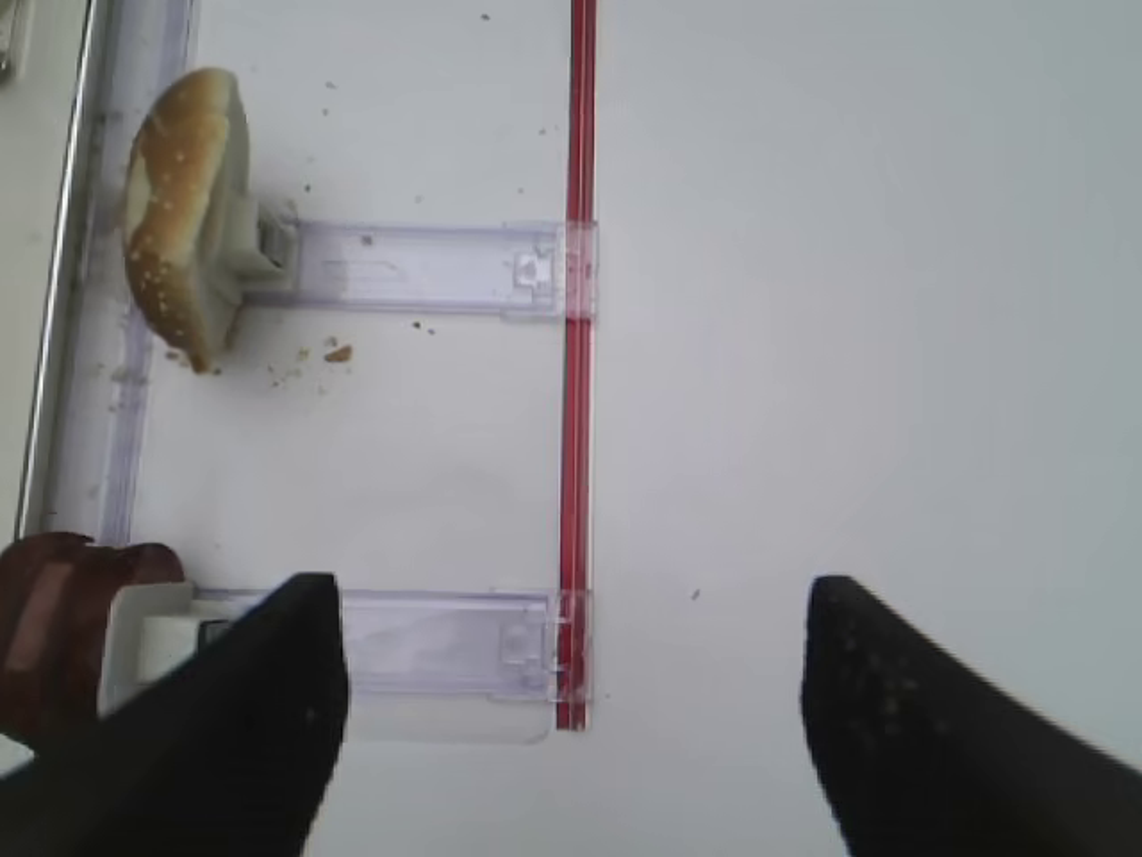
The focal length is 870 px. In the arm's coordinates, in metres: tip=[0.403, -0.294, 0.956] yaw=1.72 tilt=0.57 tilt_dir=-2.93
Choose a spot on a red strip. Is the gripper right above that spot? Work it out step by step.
Red strip: pixel (580, 165)
Where the gripper would land: (591, 599)
Offset right in the picture ≈ -0.005 m
Offset up in the picture ≈ 0.170 m
Picture right, in the arm's axes = (cos(yaw), sin(yaw)) = (cos(1.72), sin(1.72)) = (-0.149, 0.989)
Picture up, in the arm's axes = (-sin(yaw), cos(yaw)) = (-0.989, -0.149)
Move = offset right × picture right + offset up × picture up = -0.005 × (-0.149, 0.989) + 0.170 × (-0.989, -0.149) = (-0.167, -0.030) m
New position = tip + move = (0.403, -0.294) + (-0.167, -0.030) = (0.236, -0.324) m
Distance to move = √((-0.167)² + (-0.030)²) = 0.170 m
Lined up (within 0.02 m)? 0.170 ≥ 0.02, so no
